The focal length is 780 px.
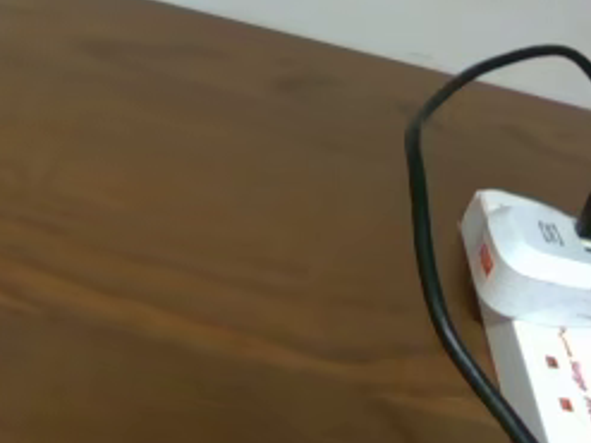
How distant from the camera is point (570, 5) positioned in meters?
0.600

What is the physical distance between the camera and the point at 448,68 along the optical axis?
0.633 metres

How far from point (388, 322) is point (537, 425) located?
7.6 centimetres

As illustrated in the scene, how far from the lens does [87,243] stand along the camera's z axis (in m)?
0.352

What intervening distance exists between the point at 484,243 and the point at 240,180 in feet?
0.433

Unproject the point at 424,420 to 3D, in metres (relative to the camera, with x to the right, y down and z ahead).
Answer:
(0.050, 0.078, 0.323)

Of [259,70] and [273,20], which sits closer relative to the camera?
[259,70]

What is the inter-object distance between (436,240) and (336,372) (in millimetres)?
119

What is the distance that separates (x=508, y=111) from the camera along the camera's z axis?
570mm

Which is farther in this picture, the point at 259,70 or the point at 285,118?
the point at 259,70

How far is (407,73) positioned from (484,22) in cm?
8.2

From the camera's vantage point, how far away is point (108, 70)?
48.1 cm

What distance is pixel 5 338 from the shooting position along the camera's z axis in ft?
0.977

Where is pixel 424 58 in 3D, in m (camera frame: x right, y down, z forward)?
(0.104, -0.132, 0.629)

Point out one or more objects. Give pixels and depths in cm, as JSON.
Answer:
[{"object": "strip", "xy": [556, 367], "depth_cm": 33.3}]

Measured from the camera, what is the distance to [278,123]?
0.479 m

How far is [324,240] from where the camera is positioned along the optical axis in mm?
398

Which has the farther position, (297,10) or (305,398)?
(297,10)
